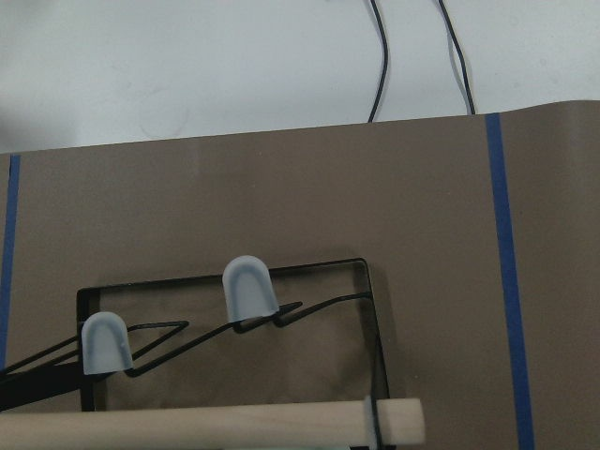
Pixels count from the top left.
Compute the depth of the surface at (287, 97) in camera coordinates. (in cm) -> about 46.9 cm
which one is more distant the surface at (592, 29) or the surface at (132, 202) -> the surface at (592, 29)
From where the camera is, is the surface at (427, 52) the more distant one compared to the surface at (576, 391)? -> yes
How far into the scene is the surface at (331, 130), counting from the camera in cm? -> about 34.6 cm
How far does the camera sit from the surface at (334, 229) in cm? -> about 33.5 cm
